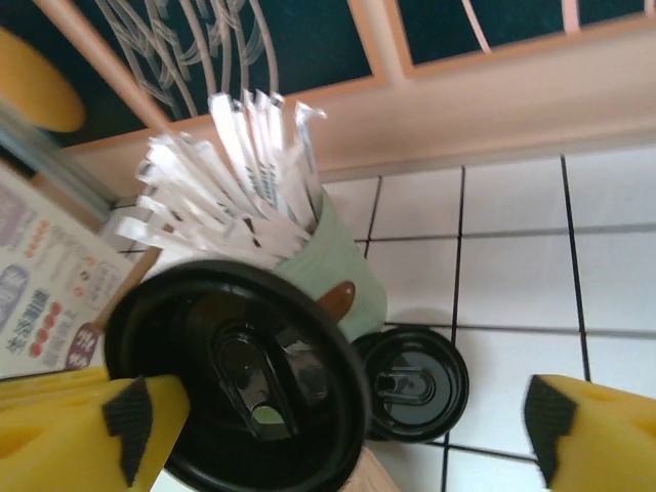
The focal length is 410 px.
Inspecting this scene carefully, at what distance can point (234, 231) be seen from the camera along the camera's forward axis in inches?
8.73

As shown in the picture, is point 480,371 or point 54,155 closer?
point 480,371

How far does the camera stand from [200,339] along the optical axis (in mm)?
141

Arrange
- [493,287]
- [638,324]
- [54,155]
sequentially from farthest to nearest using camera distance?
[54,155]
[493,287]
[638,324]

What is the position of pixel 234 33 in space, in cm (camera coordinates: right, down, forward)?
(-10.1, -23.5, 43.6)

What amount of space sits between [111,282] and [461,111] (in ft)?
1.644

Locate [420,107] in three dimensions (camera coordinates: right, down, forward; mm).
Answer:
(105, -161, 454)

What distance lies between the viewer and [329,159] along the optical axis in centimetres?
55.8

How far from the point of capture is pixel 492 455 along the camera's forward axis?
0.297 meters

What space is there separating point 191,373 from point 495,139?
430mm

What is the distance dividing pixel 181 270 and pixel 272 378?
0.048 meters

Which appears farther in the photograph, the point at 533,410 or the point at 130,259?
the point at 130,259

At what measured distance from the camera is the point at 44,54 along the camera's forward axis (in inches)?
20.57

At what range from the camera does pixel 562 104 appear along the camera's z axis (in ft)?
1.348

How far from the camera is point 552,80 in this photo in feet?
1.296

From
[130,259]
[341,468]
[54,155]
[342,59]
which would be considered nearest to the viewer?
[341,468]

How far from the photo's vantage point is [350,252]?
0.323m

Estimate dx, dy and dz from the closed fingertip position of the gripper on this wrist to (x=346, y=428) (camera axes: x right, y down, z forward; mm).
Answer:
(4, 19, 28)

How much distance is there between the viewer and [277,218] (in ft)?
0.797

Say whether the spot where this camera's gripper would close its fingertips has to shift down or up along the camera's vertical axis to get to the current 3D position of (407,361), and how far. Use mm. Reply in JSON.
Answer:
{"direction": "down", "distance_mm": 57}

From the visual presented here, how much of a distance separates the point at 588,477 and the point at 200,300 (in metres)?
0.110

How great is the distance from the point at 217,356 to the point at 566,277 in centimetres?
32.4

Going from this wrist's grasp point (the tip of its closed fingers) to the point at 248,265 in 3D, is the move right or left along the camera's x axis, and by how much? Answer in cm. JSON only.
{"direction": "left", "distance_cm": 2.5}

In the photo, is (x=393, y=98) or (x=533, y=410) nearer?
(x=533, y=410)

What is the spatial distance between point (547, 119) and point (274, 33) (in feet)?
0.998

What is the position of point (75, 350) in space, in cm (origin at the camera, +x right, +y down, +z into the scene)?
(-30.2, 11.9, 47.9)

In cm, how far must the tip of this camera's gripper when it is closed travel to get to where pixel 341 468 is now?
4.9
